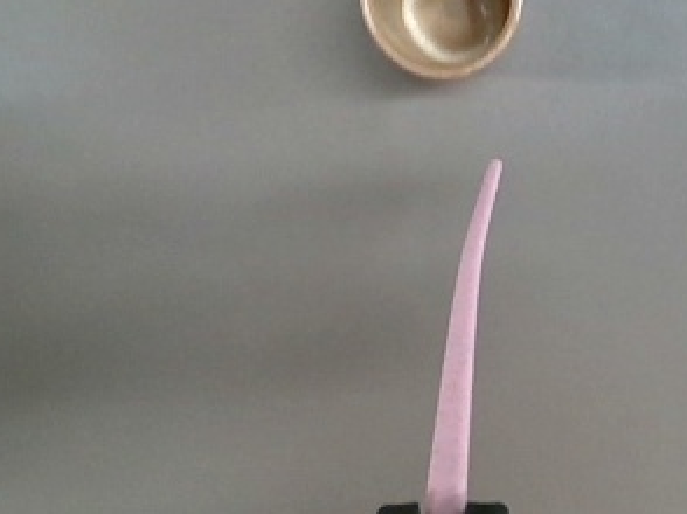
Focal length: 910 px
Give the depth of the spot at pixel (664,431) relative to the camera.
Close to 58.0 centimeters.
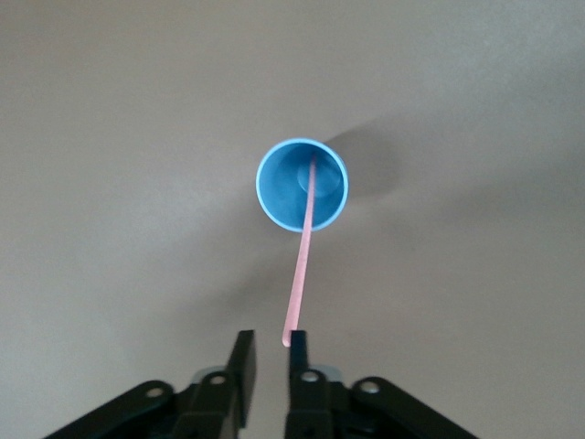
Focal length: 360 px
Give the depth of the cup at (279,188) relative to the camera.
Close to 34.9 centimeters.
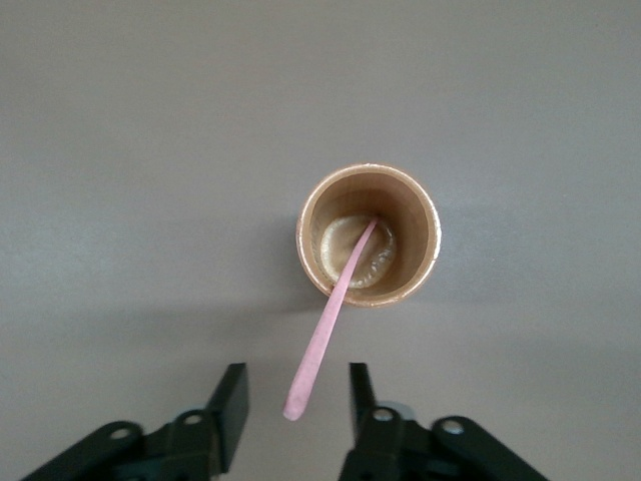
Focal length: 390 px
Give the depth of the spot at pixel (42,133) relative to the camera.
Close to 35.3 centimeters.
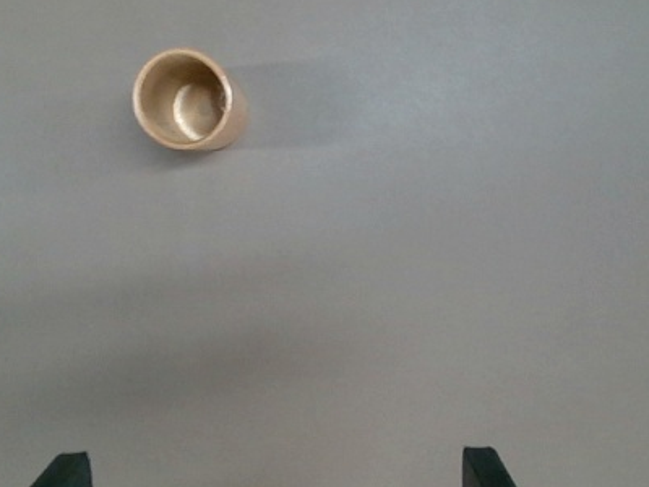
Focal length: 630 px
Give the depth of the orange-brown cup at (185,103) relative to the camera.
Close to 60.2 centimeters.
